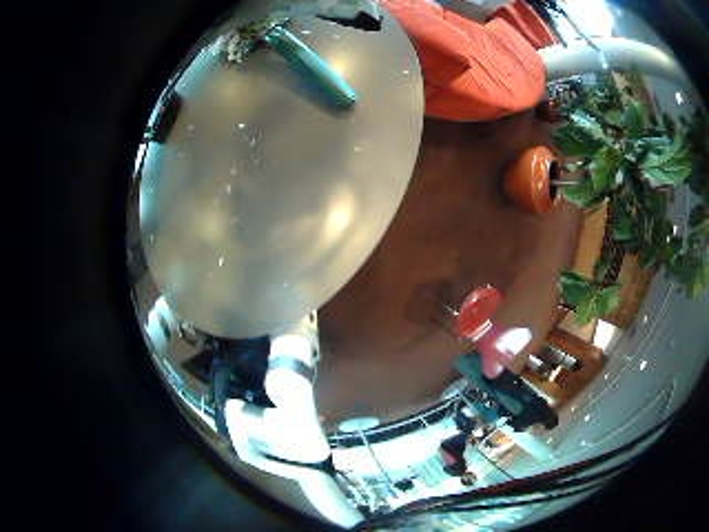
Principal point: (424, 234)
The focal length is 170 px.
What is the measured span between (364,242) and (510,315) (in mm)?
2961

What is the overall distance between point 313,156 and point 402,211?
912 millimetres

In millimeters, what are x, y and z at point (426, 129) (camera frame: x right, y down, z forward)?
(7, -771, 1100)

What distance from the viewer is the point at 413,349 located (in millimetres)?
1463

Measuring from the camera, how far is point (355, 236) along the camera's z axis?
0.29 metres

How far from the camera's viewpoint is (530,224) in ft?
6.91

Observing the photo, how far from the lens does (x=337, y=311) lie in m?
1.02

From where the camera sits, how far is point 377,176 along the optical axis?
0.28m

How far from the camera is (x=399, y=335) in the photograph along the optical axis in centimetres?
133.9

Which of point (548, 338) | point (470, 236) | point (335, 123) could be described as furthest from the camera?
point (548, 338)

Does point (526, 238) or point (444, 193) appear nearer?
point (444, 193)

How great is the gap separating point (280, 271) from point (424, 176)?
1086 millimetres

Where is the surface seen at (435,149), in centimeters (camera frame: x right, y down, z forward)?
(7.4, -63.7, 116.5)

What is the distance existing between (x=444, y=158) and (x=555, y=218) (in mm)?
2686

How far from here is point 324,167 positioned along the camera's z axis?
0.777ft

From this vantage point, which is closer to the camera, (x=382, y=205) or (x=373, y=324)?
(x=382, y=205)

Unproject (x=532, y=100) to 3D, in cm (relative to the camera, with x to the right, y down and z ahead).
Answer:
(95.6, -119.0, 104.5)

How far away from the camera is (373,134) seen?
26.3 cm

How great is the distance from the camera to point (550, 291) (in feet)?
11.29

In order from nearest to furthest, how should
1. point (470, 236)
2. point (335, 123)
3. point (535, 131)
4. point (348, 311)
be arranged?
point (335, 123)
point (348, 311)
point (470, 236)
point (535, 131)

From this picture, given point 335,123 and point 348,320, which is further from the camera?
point 348,320

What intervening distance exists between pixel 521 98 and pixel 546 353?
7.26m

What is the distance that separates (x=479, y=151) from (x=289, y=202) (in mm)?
1534
